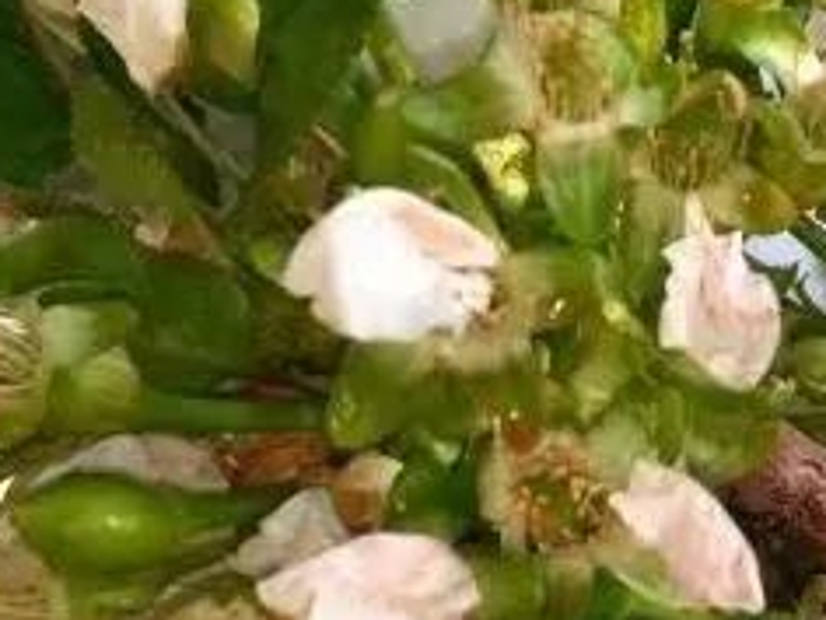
Relative to the camera, the green unripe cherry seen at 120,523 sits at a depth of 22.5 cm.
From the lens, the spot at pixel 5,614 is about 23.5 cm away.
The spot at pixel 253,64 appears at a camera distance of 23.1 cm.
Relative to the camera, the spot at pixel 631,260 sits at a depth of 22.5 cm.
The z-distance from the camera to the spot at pixel 365,509 is 22.5 cm.
distance from the spot at pixel 631,260 to the green unripe cherry seen at 120,523 is roughly 3.1 cm
A string stretched from the spot at pixel 5,614 to the spot at pixel 253,64 would measure 3.4 cm.
